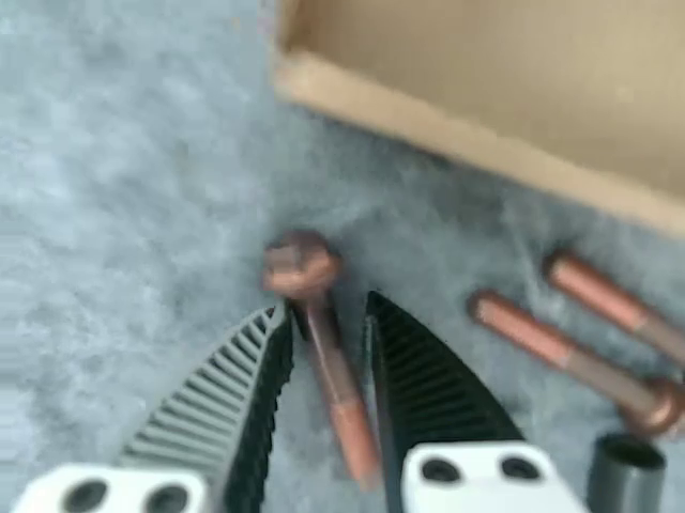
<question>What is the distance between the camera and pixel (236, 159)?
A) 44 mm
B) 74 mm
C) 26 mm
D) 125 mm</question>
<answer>D</answer>
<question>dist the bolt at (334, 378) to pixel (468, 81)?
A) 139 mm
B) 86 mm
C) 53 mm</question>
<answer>B</answer>
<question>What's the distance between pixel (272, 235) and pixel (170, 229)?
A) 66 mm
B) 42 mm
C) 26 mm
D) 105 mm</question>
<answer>C</answer>
